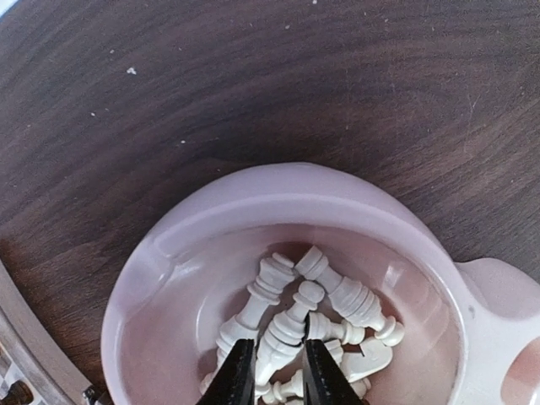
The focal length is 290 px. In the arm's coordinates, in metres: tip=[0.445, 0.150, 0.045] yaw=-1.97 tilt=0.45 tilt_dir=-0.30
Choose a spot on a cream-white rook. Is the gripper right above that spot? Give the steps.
Cream-white rook: at (276, 274)
Where the gripper would land: (281, 332)
Error right in the image ≈ -0.002 m
Error up in the image ≈ 0.025 m
Image right, in the arm's axes = (cos(yaw), sin(yaw)) = (cos(-1.97), sin(-1.97)) = (-0.389, -0.921)
Image up, in the arm's axes = (-sin(yaw), cos(yaw)) = (0.921, -0.389)
Move = error right × image right + error up × image up = -0.002 × (-0.389, -0.921) + 0.025 × (0.921, -0.389) = (0.024, -0.008) m
Goal = tip + move = (0.445, 0.150) + (0.024, -0.008) = (0.469, 0.142) m
Length of the move = √(0.024² + (-0.008)²) = 0.025 m
Lined up (within 0.02 m)? 0.025 ≥ 0.02, so no
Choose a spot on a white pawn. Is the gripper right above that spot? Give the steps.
White pawn: at (353, 299)
Where the gripper would land: (281, 332)
Error right in the image ≈ 0.029 m
Error up in the image ≈ 0.013 m
Image right, in the arm's axes = (cos(yaw), sin(yaw)) = (cos(-1.97), sin(-1.97)) = (-0.389, -0.921)
Image up, in the arm's axes = (-sin(yaw), cos(yaw)) = (0.921, -0.389)
Move = error right × image right + error up × image up = 0.029 × (-0.389, -0.921) + 0.013 × (0.921, -0.389) = (0.001, -0.032) m
Goal = tip + move = (0.445, 0.150) + (0.001, -0.032) = (0.446, 0.118) m
Length of the move = √(0.001² + (-0.032)²) = 0.032 m
Lined up (within 0.02 m)? 0.032 ≥ 0.02, so no
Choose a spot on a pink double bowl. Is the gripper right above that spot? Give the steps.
Pink double bowl: at (469, 315)
Where the gripper would land: (281, 332)
Error right in the image ≈ 0.064 m
Error up in the image ≈ 0.014 m
Image right, in the arm's axes = (cos(yaw), sin(yaw)) = (cos(-1.97), sin(-1.97)) = (-0.389, -0.921)
Image up, in the arm's axes = (-sin(yaw), cos(yaw)) = (0.921, -0.389)
Move = error right × image right + error up × image up = 0.064 × (-0.389, -0.921) + 0.014 × (0.921, -0.389) = (-0.012, -0.064) m
Goal = tip + move = (0.445, 0.150) + (-0.012, -0.064) = (0.433, 0.086) m
Length of the move = √((-0.012)² + (-0.064)²) = 0.065 m
Lined up (within 0.02 m)? 0.065 ≥ 0.02, so no
